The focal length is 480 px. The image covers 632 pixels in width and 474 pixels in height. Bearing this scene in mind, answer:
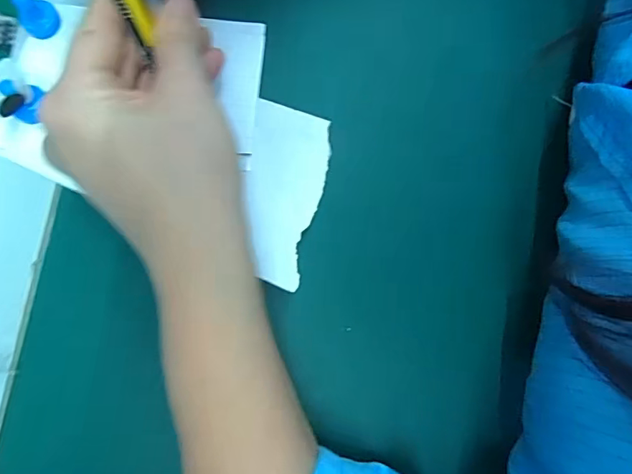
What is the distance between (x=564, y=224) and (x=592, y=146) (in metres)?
0.034

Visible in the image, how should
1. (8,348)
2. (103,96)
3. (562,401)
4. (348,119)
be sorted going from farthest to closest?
(348,119) → (8,348) → (562,401) → (103,96)

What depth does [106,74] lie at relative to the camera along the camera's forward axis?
0.166 m

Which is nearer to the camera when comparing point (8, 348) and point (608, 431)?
point (608, 431)

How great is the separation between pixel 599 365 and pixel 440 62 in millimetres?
162

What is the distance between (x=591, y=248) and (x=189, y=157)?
0.516 feet

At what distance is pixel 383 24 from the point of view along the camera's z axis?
0.840 feet

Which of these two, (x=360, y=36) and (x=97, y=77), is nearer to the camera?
(x=97, y=77)

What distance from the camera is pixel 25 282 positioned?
21.7cm

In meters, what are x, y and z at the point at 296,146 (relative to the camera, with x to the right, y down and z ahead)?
(-0.010, -0.044, 0.225)

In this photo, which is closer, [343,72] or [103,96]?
[103,96]

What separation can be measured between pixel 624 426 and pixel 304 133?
16.2cm

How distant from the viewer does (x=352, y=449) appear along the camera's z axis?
0.219 metres

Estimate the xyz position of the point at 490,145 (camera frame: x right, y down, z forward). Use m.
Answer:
(0.088, -0.047, 0.246)

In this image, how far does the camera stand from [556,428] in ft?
0.608

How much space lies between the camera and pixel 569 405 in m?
0.180

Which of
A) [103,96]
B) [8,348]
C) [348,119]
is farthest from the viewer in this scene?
[348,119]

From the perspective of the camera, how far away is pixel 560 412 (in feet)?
0.602

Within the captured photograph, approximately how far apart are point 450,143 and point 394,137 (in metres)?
0.028

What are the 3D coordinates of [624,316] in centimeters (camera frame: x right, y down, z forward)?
(9.7, 2.4, 16.0)

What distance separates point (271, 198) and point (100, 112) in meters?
0.087

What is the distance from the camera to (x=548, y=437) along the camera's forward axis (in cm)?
19.0

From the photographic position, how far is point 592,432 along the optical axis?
16.9 cm
